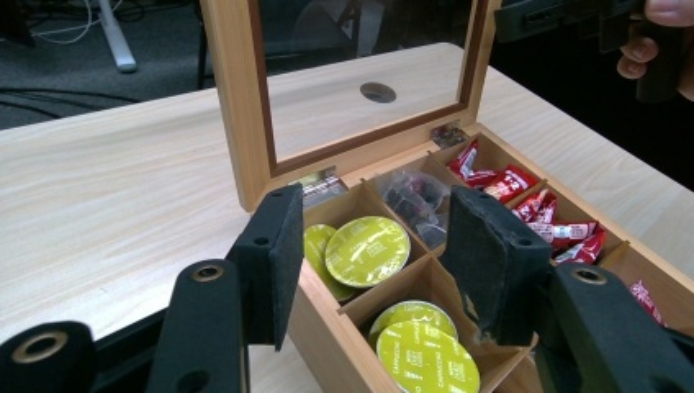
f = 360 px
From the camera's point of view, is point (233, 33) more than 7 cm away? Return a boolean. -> True
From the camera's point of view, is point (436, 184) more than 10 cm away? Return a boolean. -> True
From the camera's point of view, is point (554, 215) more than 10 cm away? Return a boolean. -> True
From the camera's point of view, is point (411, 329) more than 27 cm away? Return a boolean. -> False
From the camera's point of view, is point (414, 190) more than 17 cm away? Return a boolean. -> True
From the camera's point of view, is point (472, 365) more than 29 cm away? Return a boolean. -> False
